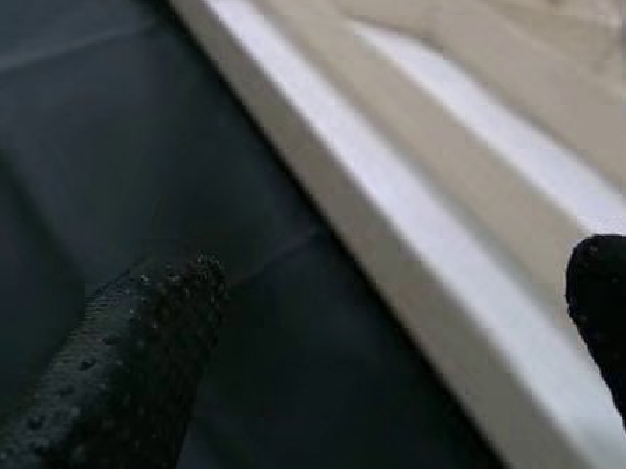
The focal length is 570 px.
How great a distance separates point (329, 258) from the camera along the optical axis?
0.644 ft

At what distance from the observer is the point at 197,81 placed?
271mm

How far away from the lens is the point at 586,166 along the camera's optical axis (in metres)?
0.221

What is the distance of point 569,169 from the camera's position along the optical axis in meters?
0.218

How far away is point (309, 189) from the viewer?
21.7cm

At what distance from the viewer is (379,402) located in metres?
0.161

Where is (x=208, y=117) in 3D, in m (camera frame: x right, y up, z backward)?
(-0.045, 0.051, -0.252)

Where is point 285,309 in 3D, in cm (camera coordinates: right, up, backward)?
(-0.8, -2.3, -18.4)

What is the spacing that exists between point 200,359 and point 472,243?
0.120 m

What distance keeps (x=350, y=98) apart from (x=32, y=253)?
13.9cm

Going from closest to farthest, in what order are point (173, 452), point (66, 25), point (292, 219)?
point (173, 452) < point (292, 219) < point (66, 25)

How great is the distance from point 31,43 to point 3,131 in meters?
0.074

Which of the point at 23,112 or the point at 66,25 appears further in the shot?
the point at 66,25

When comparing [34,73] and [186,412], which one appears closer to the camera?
[186,412]

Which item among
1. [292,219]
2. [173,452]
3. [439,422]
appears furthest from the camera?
[292,219]

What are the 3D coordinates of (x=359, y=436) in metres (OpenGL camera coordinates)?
(0.013, -0.054, -0.156)

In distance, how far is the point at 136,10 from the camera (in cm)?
32.2

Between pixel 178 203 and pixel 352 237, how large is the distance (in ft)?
0.225

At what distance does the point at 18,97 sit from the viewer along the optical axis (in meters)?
0.268

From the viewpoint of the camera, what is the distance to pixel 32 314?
188 mm

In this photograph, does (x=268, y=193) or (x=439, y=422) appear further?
(x=268, y=193)

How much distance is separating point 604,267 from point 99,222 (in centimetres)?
17.7

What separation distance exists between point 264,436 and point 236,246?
69mm
